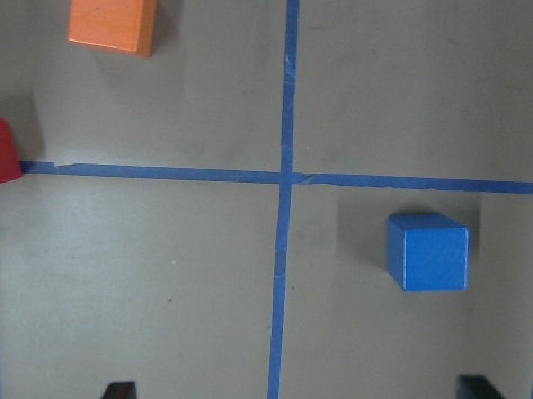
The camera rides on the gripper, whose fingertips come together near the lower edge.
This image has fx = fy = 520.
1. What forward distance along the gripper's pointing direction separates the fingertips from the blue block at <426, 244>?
23.3 centimetres
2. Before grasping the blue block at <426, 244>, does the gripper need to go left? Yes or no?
no
